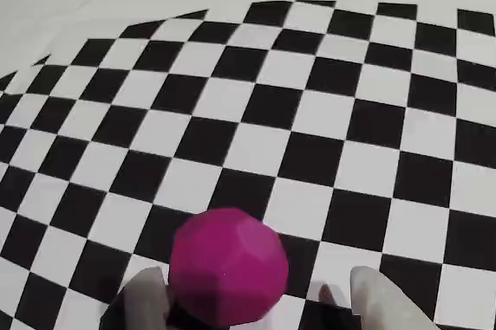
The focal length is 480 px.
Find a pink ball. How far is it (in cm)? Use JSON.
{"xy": [229, 264], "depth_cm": 11.7}
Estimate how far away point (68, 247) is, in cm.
15.2
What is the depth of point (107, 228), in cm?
15.6
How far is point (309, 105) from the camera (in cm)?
17.9
